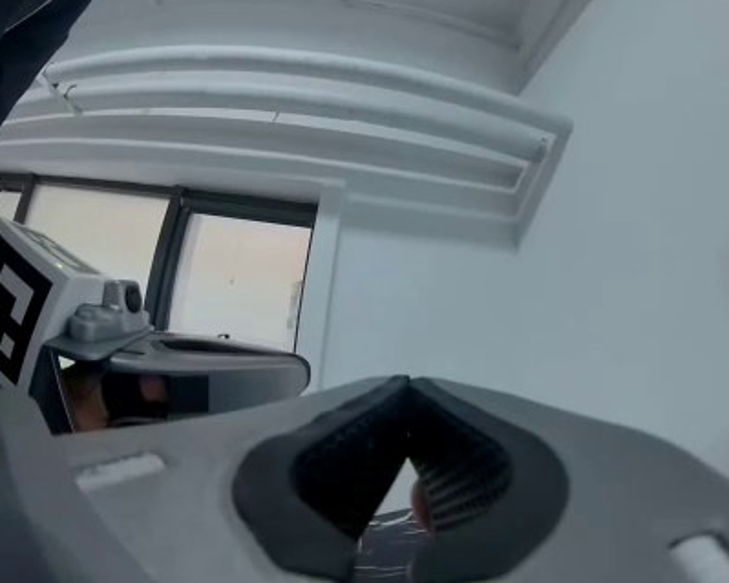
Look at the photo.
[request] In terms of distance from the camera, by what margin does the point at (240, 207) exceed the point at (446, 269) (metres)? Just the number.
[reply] 0.23
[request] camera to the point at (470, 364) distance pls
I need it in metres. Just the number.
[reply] 1.27
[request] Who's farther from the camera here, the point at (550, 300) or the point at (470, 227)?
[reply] point at (470, 227)
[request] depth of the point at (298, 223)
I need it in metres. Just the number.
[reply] 1.59
